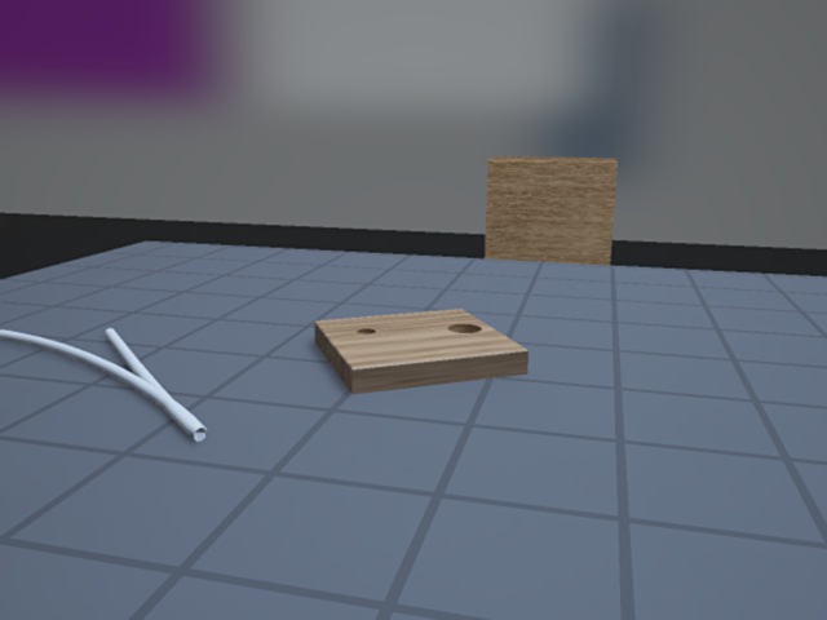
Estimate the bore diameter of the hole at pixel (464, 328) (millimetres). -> 16 millimeters
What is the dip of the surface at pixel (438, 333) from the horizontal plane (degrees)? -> 0°
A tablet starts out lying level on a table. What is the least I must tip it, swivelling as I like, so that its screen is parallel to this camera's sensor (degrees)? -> 75°
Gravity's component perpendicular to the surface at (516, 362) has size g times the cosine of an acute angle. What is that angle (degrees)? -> 90°
